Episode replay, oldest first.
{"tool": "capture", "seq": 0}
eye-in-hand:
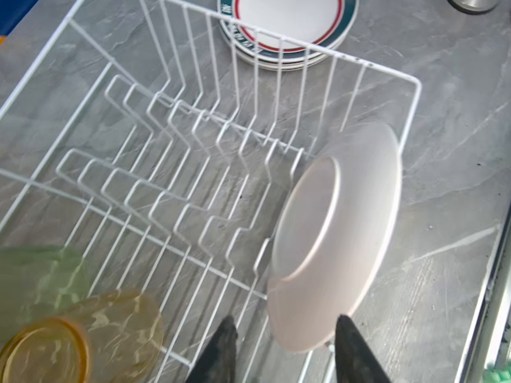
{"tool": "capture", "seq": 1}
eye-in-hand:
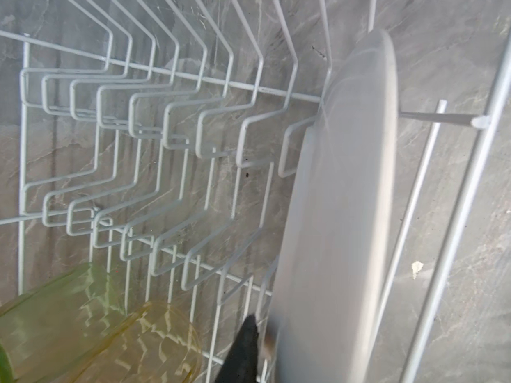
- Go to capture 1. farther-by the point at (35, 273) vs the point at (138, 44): 0.13 meters.
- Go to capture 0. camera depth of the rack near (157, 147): 0.36 meters.
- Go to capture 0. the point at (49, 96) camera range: 0.41 meters.
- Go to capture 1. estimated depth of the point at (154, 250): 0.31 meters.
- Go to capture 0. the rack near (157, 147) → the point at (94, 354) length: 0.22 meters.
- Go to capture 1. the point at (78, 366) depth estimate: 0.23 meters.
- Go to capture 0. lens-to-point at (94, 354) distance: 0.21 meters.
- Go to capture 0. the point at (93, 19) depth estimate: 0.43 meters.
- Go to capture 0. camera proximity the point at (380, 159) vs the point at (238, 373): The point at (380, 159).
